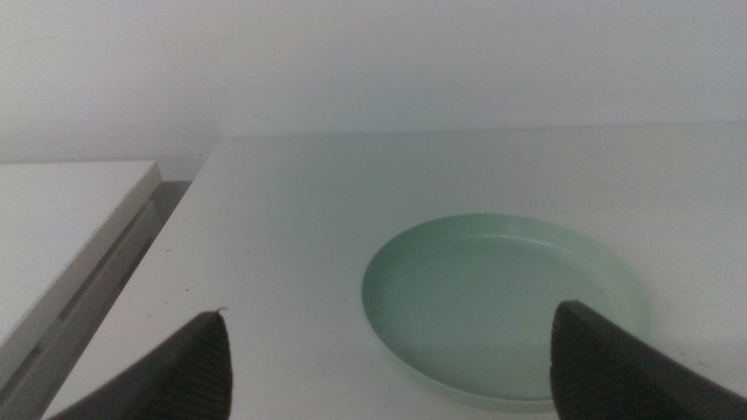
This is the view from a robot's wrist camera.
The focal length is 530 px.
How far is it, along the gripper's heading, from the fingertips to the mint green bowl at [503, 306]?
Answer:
around 22.1 centimetres
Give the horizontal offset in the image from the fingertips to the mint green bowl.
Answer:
8.7 centimetres right
